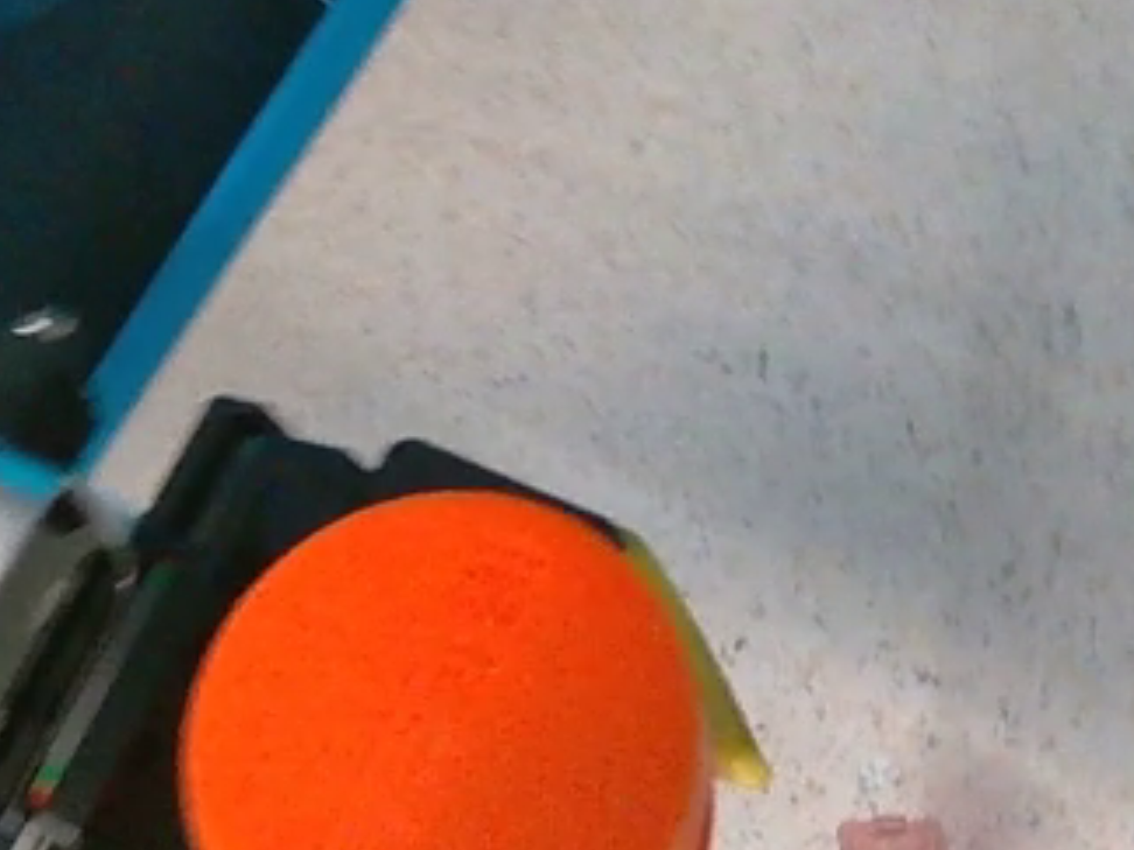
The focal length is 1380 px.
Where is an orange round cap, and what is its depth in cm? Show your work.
Position in the image: (439, 746)
Opposite edges: (183, 757), (701, 757)
Apparent size = 701 - 183 = 518 px
Actual size: about 4.9 cm
Depth = focal length * actual size / apparent size = 1380 * 4.9 / 518 = 13.1 cm
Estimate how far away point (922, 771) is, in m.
0.39
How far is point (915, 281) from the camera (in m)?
0.46
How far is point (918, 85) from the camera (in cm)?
49.0
